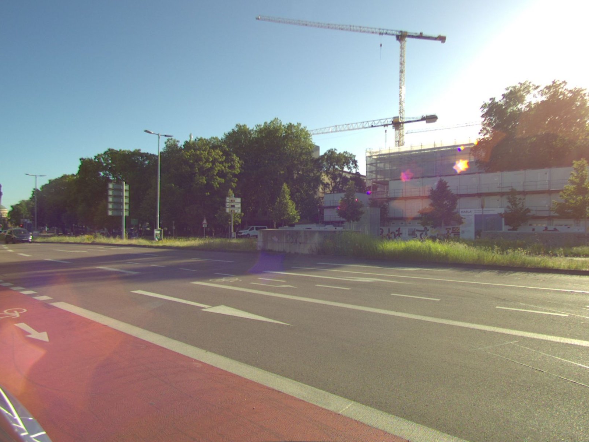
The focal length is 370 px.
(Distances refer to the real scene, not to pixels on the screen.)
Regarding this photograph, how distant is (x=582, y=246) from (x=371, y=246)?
60.1ft

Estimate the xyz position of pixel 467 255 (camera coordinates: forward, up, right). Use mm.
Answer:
(12386, -1150, 5867)

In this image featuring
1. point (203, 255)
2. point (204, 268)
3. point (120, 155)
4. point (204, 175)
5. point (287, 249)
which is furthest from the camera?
point (120, 155)

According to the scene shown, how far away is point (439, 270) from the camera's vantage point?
11.1m

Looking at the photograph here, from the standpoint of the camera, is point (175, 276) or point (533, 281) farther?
point (175, 276)

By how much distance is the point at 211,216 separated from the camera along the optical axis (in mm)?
64210

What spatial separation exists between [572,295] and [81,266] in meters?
15.7

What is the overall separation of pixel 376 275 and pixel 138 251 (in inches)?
674

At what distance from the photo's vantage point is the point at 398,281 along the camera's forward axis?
9.27 meters

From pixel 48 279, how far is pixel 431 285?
10.7m

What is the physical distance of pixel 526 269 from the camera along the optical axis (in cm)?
1076

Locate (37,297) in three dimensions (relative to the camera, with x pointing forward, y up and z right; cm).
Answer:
(802, -161, -556)

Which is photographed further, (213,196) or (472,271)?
(213,196)

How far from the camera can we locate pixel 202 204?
209 ft

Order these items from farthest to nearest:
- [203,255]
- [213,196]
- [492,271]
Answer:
[213,196] → [203,255] → [492,271]

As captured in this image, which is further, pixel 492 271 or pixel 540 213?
pixel 540 213

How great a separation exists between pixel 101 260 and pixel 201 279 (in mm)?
9400

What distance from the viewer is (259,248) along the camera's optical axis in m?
18.6

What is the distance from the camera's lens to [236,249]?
20760 mm

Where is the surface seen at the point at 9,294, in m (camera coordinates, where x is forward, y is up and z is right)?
(8.49, -1.63, -6.51)

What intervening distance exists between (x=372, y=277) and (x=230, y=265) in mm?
5986

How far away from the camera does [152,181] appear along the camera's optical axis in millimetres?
67951

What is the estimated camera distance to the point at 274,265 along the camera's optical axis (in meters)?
13.6
